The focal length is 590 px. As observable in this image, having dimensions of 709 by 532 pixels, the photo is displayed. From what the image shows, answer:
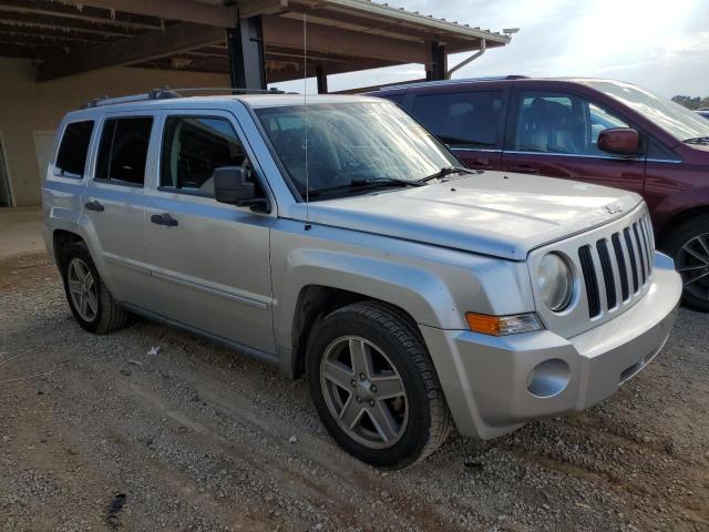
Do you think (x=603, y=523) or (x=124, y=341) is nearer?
(x=603, y=523)

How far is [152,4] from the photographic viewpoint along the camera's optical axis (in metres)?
8.29

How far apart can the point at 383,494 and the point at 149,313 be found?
2432mm

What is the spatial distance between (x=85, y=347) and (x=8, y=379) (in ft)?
2.13

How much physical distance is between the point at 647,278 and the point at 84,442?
10.6 feet

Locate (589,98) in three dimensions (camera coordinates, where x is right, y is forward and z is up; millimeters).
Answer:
(2060, 5203, 1468)

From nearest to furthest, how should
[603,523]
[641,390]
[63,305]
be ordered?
[603,523] < [641,390] < [63,305]

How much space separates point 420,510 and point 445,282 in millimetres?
1034

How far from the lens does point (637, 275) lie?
3.06m

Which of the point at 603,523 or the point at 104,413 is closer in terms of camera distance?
the point at 603,523

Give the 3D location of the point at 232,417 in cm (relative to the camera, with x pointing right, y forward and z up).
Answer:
(-73, 354, -90)

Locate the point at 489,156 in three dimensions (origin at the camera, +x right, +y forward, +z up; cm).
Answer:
(128, 568, 104)

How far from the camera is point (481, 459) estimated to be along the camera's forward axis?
9.85 ft

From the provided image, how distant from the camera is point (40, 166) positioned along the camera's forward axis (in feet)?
47.9

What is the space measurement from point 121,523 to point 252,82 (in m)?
7.74

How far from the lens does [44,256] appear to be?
8680mm

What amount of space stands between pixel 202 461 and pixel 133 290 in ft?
5.87

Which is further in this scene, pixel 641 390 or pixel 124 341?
pixel 124 341

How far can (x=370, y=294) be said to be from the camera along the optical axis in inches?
107

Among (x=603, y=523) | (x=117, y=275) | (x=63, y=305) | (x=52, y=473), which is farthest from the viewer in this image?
(x=63, y=305)

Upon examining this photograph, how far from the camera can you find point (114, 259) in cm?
450

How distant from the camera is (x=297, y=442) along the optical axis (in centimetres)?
322

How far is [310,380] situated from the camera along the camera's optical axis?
3145 millimetres
